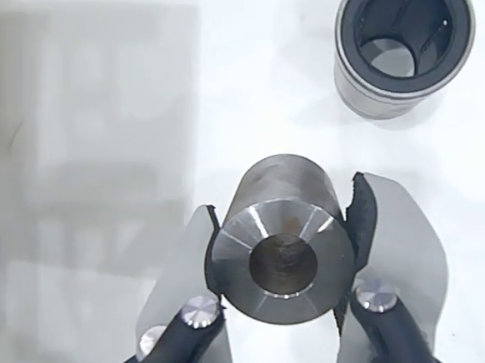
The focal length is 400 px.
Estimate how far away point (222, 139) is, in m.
0.23
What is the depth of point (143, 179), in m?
0.23
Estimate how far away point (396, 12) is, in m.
0.17
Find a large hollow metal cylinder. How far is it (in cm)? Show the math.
Location: (282, 261)
Edges: (211, 262), (341, 222)
Apparent size = sqrt((341 - 211)^2 + (262 - 222)^2) = 136 px
Actual size ≈ 3.3 cm
Depth = focal length * actual size / apparent size = 400 * 3.3 / 136 = 9.7 cm
